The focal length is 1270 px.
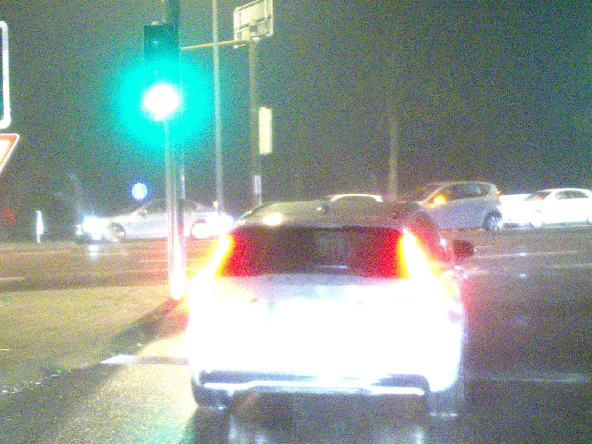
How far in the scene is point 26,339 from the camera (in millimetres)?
11902

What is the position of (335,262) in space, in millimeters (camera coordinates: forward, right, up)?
(7749, 243, -245)

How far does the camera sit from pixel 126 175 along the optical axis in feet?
168

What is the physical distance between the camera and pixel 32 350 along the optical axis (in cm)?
1109

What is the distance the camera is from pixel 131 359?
1143cm

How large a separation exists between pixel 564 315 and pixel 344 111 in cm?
3779

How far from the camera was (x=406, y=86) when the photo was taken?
50.8 m

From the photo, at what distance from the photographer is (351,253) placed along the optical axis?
7.69m

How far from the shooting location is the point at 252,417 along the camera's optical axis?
8050mm

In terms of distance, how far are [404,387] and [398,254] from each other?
34.0 inches

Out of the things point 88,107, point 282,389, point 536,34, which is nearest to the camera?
point 282,389

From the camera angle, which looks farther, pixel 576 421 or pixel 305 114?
pixel 305 114

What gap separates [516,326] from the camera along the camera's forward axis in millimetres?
13920

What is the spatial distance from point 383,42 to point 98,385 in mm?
42648

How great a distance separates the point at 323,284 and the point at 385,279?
1.22 ft

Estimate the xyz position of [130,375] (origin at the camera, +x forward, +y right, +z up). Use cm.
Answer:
(1055, -138, -127)

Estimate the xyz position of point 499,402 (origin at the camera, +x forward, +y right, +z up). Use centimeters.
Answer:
(931, 149, -131)

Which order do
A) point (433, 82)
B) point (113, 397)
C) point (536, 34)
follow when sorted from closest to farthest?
point (113, 397) → point (433, 82) → point (536, 34)

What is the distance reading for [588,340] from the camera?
12.9 m

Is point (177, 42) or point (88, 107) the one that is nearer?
point (177, 42)

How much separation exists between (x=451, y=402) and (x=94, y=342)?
4860 mm

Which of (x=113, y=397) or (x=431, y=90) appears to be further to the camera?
(x=431, y=90)

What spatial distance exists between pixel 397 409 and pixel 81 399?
2345mm
